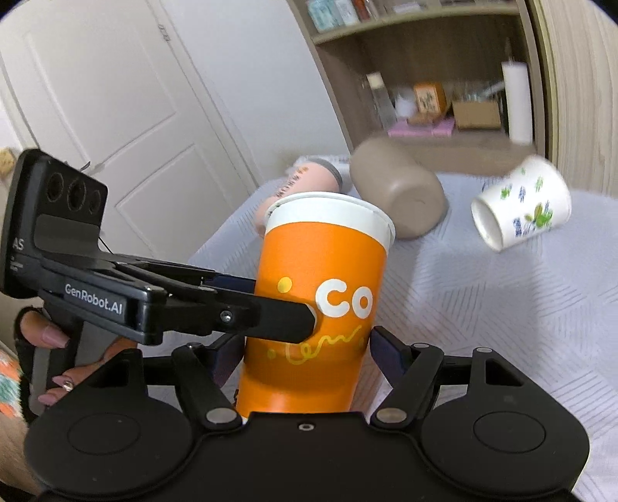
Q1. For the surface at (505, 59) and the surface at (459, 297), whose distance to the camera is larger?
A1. The surface at (505, 59)

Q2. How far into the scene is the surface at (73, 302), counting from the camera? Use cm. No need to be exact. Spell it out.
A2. Nine centimetres

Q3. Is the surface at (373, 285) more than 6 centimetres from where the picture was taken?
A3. Yes

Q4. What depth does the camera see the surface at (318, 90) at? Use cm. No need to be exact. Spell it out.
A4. Ninety-nine centimetres

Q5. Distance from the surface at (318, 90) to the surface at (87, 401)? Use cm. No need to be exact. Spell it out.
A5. One hundred twenty centimetres

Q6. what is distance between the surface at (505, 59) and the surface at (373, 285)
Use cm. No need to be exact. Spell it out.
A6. Eighty-two centimetres

